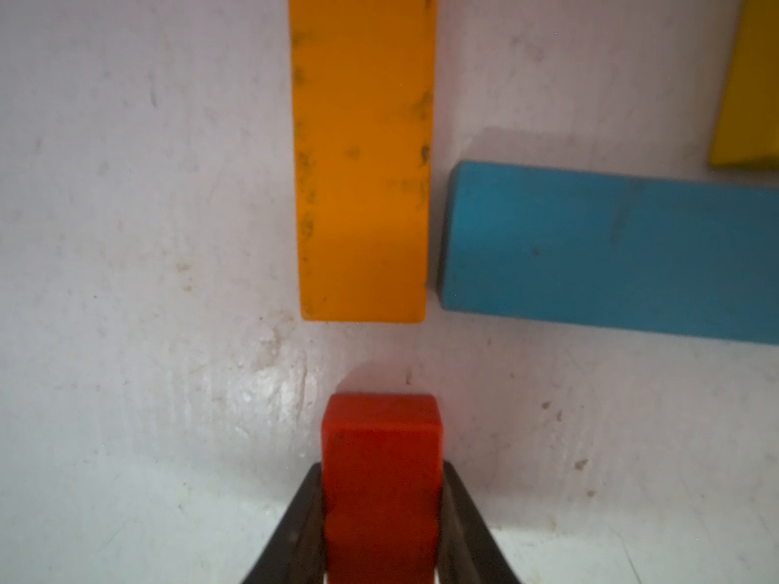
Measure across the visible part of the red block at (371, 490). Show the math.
Real span ≈ 2.9 cm
Edges: (323, 490), (440, 490)
Apparent span = 440 - 323 = 117 px
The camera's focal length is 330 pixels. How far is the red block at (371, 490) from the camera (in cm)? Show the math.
Distance from the camera = focal length · real span / apparent span = 330 · 2.9 / 117 = 8.2 cm
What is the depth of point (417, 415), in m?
0.083
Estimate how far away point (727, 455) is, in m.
0.091
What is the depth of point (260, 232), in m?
0.084
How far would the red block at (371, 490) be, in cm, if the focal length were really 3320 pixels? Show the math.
Distance from the camera = focal length · real span / apparent span = 3320 · 2.9 / 117 = 82.3 cm
